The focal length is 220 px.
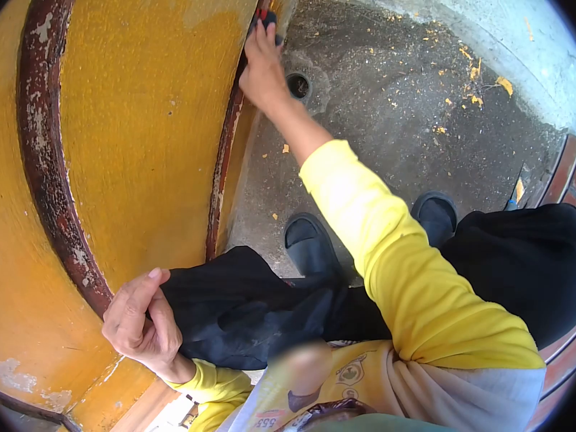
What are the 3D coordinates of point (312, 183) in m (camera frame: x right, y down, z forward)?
(0.034, -0.044, 0.297)

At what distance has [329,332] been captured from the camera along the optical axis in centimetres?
32.5

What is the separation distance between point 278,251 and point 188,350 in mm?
391

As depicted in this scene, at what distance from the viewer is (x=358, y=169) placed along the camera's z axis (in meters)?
0.263

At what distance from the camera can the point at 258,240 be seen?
1.995ft

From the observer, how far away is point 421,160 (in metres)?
0.369

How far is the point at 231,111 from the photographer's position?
0.358 meters

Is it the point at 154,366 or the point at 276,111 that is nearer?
the point at 154,366

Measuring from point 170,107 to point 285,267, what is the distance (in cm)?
50.6

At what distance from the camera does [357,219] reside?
0.865 ft

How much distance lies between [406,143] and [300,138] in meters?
0.226

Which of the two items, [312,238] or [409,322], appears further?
[312,238]

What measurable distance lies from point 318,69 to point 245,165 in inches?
10.53

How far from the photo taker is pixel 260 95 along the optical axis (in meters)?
0.279

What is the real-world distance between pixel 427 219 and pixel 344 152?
0.819 ft

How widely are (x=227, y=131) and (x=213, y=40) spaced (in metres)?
0.192

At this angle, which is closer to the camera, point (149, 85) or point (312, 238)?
point (149, 85)

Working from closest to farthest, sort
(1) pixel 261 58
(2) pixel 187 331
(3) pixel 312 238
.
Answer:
(2) pixel 187 331 → (1) pixel 261 58 → (3) pixel 312 238

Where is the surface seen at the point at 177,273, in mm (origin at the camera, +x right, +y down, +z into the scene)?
(-164, 88, 297)

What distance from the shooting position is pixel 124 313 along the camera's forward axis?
0.135 m

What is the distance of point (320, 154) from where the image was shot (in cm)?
27.6

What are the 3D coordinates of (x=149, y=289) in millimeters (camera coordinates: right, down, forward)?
(-114, 63, 152)

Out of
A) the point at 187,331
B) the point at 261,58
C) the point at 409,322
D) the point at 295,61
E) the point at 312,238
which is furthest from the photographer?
the point at 312,238
